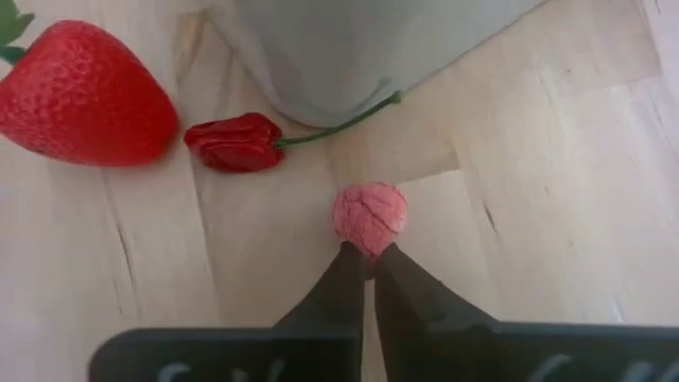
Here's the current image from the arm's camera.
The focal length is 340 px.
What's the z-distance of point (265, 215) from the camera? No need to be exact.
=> 12 cm, roughly.
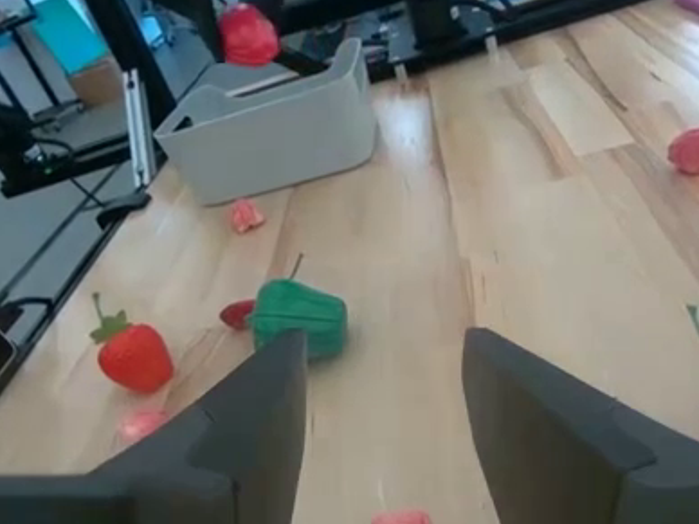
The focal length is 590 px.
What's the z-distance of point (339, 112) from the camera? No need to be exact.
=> 49 cm, roughly.
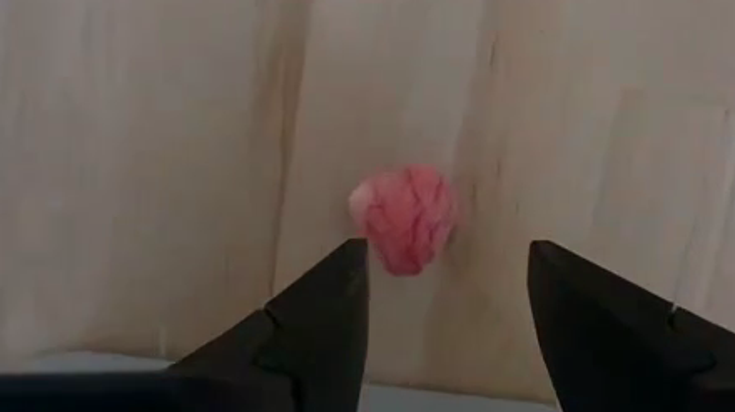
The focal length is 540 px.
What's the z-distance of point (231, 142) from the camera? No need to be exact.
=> 15 cm, roughly.
